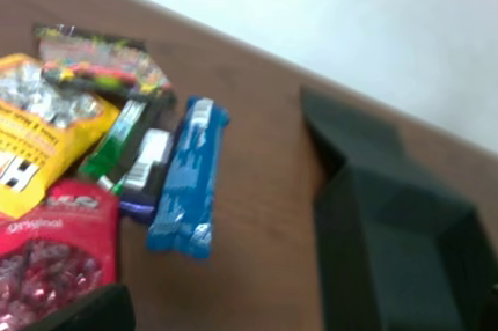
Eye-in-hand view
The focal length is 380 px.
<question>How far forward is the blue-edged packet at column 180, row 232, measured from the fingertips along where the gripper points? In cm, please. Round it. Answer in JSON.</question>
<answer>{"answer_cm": 19}</answer>
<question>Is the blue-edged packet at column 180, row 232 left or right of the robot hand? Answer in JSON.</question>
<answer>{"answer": "left"}</answer>
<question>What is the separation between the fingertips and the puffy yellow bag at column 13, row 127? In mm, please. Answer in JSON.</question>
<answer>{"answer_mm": 277}</answer>
